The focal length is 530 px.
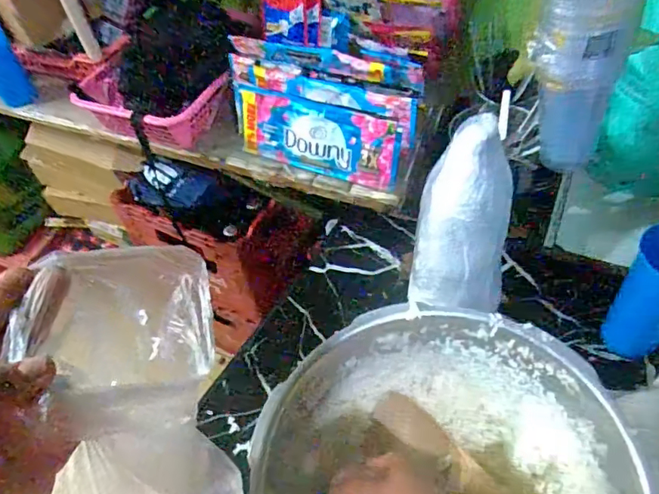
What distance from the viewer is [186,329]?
333mm

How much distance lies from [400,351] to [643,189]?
14.97 inches

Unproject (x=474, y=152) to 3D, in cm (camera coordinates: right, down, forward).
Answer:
(12.5, -8.1, 45.3)

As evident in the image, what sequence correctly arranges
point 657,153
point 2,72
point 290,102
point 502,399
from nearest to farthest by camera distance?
1. point 502,399
2. point 657,153
3. point 290,102
4. point 2,72

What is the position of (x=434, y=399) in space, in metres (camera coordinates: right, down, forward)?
(0.103, 0.149, 0.514)

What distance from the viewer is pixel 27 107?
3.338ft

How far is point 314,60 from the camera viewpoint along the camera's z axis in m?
0.69

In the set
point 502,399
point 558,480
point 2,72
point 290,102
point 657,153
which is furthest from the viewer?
point 2,72

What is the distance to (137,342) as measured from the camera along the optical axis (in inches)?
14.07

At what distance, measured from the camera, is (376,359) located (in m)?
0.50

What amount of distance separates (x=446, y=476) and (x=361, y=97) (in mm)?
447

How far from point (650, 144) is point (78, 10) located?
0.81m

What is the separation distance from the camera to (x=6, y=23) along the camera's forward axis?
90.0cm

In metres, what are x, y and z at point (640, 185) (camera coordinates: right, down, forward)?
(0.372, -0.074, 0.630)

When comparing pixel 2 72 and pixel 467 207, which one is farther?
pixel 2 72

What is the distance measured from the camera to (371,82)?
67.2 cm

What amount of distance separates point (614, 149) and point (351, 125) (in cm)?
31.9

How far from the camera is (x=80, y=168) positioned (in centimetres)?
122.4

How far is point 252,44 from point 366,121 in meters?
0.21

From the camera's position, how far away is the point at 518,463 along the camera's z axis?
45.3cm

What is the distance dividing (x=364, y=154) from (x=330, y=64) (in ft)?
0.41

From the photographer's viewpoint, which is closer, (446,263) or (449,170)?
(449,170)

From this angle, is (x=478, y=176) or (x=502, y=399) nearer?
(x=478, y=176)
